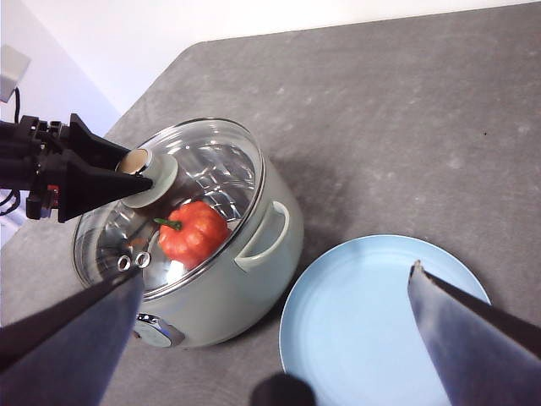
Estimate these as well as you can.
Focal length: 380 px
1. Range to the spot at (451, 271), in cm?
37.0
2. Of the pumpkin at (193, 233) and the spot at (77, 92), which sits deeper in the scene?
spot at (77, 92)
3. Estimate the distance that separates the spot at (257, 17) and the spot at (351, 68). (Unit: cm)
32.4
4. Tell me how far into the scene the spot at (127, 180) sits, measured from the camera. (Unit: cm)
36.6
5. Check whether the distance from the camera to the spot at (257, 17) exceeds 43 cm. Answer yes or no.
Yes.
